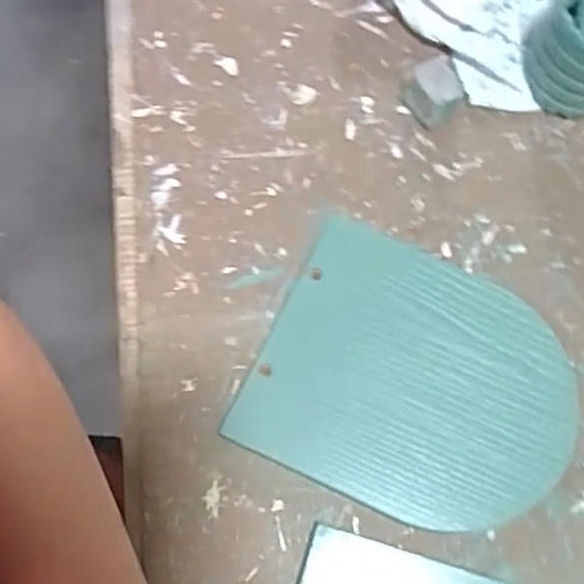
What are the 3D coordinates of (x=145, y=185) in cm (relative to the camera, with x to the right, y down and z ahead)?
(-9.0, -6.4, 43.2)

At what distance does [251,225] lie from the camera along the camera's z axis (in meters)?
0.421

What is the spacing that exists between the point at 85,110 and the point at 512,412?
1.467 metres

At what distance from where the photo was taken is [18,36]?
1789 millimetres

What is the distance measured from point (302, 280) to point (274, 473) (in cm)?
11.0

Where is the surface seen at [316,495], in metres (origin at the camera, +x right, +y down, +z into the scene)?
(0.013, 0.108, 0.359)

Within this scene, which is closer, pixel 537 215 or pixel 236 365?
pixel 236 365

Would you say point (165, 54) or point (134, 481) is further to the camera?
point (165, 54)

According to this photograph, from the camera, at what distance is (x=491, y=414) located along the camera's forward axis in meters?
0.368

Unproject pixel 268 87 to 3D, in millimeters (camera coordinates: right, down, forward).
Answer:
(-15, -131, 457)

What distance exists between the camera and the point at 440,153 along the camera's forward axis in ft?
1.454

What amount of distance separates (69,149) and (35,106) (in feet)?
0.679

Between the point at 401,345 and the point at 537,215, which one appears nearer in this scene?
the point at 401,345

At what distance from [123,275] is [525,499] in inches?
10.21

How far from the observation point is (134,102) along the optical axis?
1.492 feet

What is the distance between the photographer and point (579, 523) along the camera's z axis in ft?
1.174

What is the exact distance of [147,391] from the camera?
1.246ft

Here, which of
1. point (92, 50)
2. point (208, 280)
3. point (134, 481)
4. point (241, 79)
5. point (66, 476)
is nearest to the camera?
point (66, 476)

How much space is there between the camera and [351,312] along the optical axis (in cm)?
39.4

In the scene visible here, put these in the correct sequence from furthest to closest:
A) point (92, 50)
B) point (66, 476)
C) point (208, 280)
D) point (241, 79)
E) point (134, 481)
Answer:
point (92, 50) → point (241, 79) → point (208, 280) → point (134, 481) → point (66, 476)

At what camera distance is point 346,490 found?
1.169ft

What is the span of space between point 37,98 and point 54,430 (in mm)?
1646

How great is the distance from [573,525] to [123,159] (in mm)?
341
